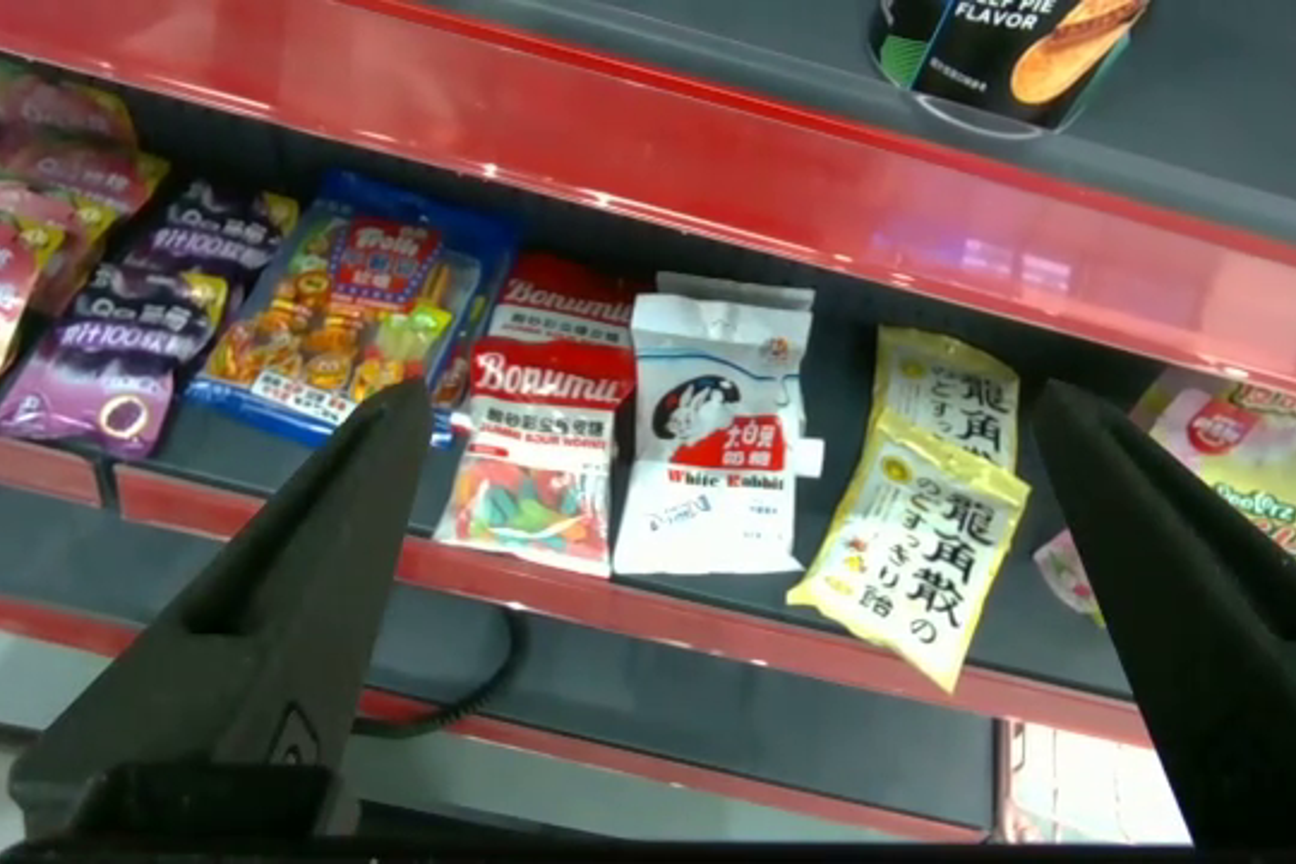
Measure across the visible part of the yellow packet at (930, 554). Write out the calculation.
True size ≈ 12.9 cm
Opposite edges: (838, 509), (991, 585)
Size in the image = √((991 − 838)² + (585 − 509)²) = 171 px
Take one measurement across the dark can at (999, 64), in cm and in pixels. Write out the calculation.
True size ≈ 6.0 cm
Opposite edges: (879, 64), (1110, 64)
Size in the image = 1110 − 879 = 231 px
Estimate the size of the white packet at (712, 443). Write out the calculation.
True size ≈ 21.4 cm
Opposite edges: (706, 571), (719, 303)
Size in the image = √((719 − 706)² + (571 − 303)²) = 268 px
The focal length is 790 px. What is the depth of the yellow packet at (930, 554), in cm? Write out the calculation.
Distance = focal length × true size ÷ size in the image = 790 × 12.9 ÷ 171 = 59.6 cm
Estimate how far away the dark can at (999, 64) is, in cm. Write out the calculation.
Distance = focal length × true size ÷ size in the image = 790 × 6.0 ÷ 231 = 20.5 cm
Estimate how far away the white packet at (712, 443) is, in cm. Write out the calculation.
Distance = focal length × true size ÷ size in the image = 790 × 21.4 ÷ 268 = 63.1 cm
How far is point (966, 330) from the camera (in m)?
0.715
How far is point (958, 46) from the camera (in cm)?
20.3
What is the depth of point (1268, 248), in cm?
22.4
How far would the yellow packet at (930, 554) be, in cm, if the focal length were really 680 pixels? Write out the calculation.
Distance = focal length × true size ÷ size in the image = 680 × 12.9 ÷ 171 = 51.3 cm
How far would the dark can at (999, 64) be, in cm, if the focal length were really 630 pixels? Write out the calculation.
Distance = focal length × true size ÷ size in the image = 630 × 6.0 ÷ 231 = 16.4 cm
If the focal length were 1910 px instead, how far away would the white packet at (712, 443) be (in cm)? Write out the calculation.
Distance = focal length × true size ÷ size in the image = 1910 × 21.4 ÷ 268 = 152.5 cm
